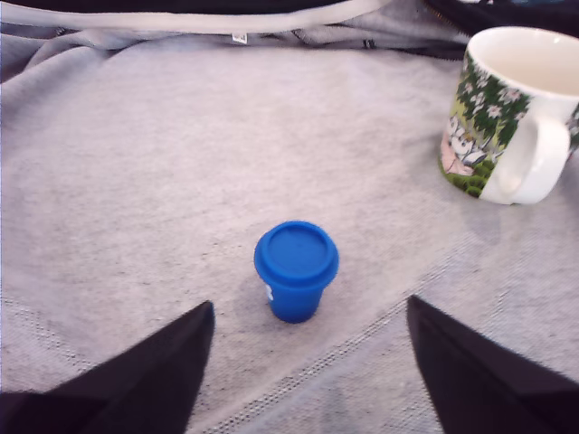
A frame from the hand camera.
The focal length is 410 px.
does the camera sit more than 89 mm from pixel (x=64, y=299)
Yes or no?
Answer:
yes
does the camera sit more than 300 mm from the small solid-blue tapered plastic capsule @ (x=297, y=270)
Yes or no?
Answer:
no
does the camera sit more than 170 mm from pixel (x=93, y=44)
Yes or no?
Answer:
yes
does the camera sit more than 40 mm from pixel (x=535, y=376)
Yes or no?
Answer:
yes
does the camera sit more than 400 mm from pixel (x=311, y=324)
Yes or no?
Answer:
no
